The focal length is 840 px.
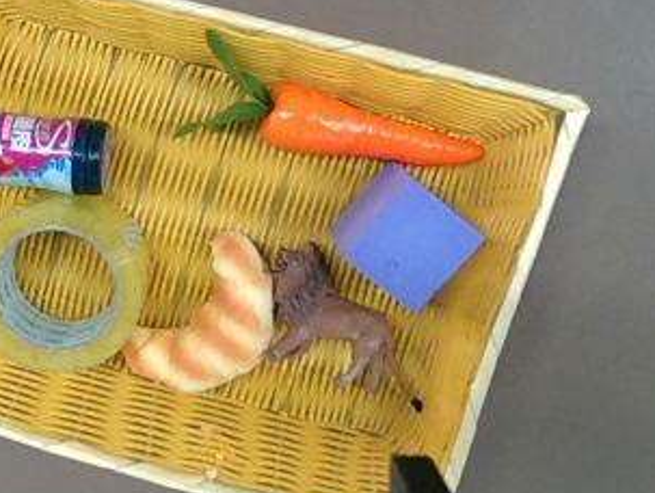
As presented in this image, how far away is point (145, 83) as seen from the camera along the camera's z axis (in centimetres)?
52.8

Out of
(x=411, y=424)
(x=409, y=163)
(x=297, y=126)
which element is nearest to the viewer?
(x=297, y=126)

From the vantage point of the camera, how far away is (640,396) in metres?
0.612

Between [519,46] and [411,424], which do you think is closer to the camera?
[519,46]

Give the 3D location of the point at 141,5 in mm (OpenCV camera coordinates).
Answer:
(-106, -138, 460)

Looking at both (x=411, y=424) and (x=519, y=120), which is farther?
(x=411, y=424)

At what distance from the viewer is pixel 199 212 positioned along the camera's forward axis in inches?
21.82

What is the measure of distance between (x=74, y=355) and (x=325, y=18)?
0.268 meters

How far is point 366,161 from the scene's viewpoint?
21.83 inches

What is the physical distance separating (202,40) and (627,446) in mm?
401

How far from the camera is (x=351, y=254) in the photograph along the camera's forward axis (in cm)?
51.0

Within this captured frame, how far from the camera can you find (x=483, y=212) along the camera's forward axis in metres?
0.553

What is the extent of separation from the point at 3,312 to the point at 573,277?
0.375m

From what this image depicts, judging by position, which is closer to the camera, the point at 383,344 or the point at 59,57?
the point at 59,57

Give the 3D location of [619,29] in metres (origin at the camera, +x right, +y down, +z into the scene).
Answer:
(0.184, -0.139, 0.551)

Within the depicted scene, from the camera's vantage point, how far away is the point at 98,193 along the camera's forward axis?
518 millimetres

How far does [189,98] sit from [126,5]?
8.8cm

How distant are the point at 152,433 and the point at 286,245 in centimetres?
15.2

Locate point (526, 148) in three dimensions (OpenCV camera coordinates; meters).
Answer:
(0.119, -0.061, 0.528)

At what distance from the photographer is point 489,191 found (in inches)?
21.75

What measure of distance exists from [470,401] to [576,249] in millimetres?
130

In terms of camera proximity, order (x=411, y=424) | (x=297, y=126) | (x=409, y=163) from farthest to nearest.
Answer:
(x=411, y=424) > (x=409, y=163) > (x=297, y=126)

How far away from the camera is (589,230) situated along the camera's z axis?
58.1 cm
